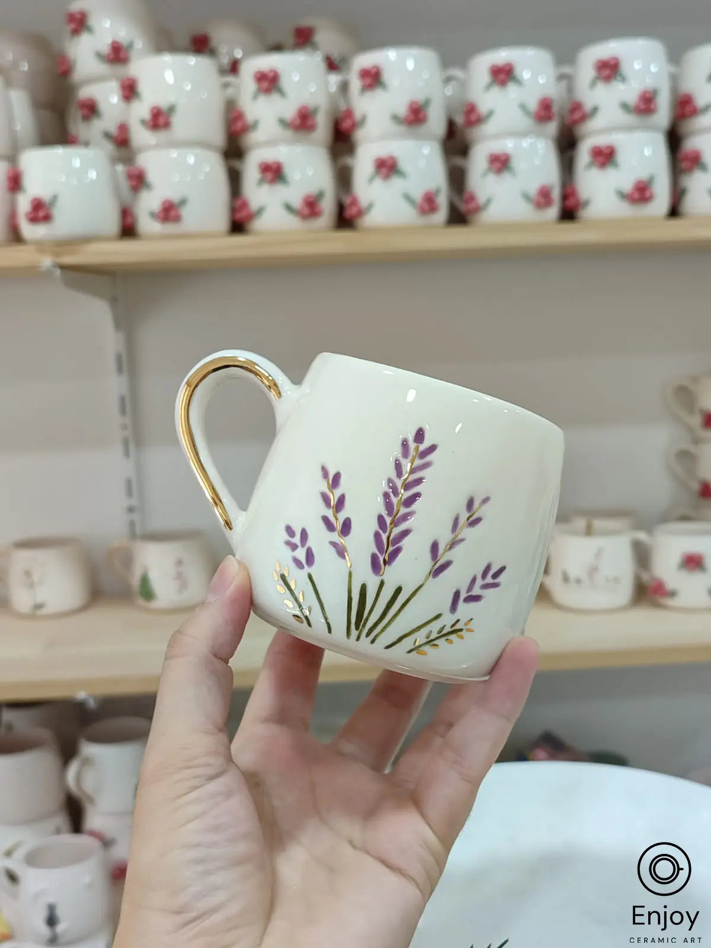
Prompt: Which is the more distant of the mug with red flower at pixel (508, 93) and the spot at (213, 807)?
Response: the mug with red flower at pixel (508, 93)

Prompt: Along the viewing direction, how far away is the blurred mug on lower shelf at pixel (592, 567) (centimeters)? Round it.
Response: 130 centimeters

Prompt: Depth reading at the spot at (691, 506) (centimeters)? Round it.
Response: 148 centimeters

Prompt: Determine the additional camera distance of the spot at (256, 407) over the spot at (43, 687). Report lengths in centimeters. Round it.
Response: 27 centimeters

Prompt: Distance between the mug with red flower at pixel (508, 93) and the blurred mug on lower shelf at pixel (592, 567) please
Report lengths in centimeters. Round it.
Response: 47 centimeters

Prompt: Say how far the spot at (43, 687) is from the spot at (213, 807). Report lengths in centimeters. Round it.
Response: 32 centimeters

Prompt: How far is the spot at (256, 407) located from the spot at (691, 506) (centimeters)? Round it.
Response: 51 centimeters

